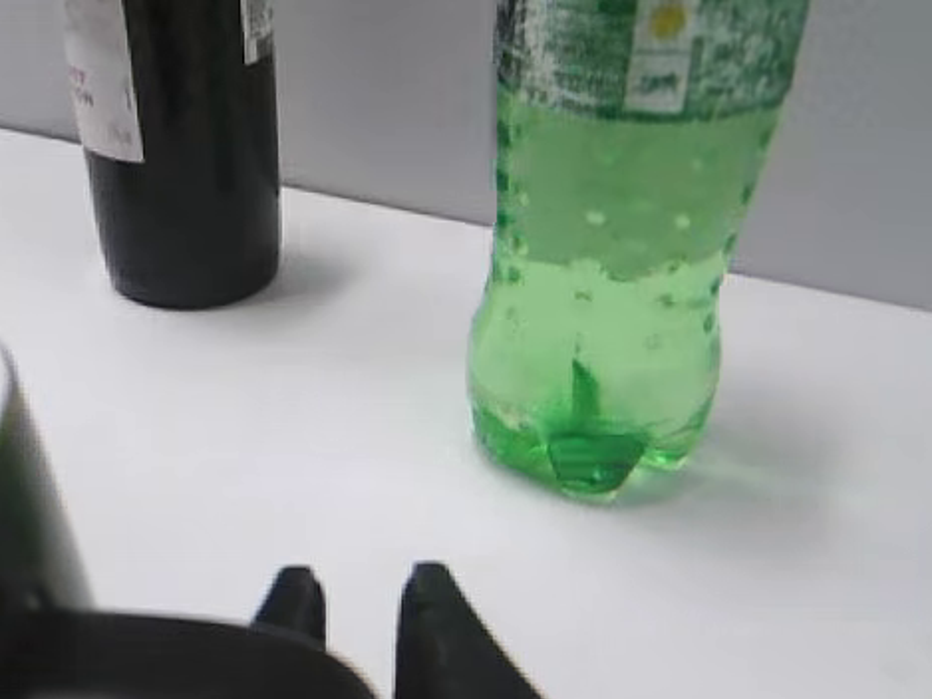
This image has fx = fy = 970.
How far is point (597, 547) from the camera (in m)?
0.22
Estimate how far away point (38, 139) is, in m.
0.45
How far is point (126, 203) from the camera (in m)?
0.29
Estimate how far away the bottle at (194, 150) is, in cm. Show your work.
True size ~ 5.7 cm
Endpoints: (87, 156), (277, 147)
Size in the image = sqrt((277 - 87)**2 + (156 - 147)**2) = 190 px
Depth = focal length * true size / size in the image = 970 * 5.7 / 190 = 29.1 cm
